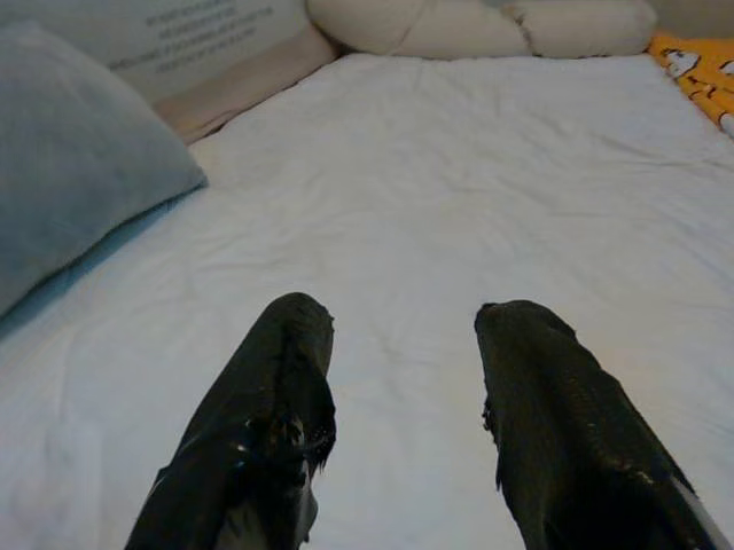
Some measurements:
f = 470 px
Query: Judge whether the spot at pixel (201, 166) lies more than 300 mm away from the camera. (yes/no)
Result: yes
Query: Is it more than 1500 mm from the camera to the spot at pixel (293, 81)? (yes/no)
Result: no
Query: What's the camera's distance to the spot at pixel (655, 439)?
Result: 61 mm
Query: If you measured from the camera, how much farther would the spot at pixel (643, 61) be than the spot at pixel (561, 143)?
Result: 290 mm
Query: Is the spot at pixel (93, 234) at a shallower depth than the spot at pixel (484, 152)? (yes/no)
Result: yes
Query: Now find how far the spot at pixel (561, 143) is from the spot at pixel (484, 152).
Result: 110 mm
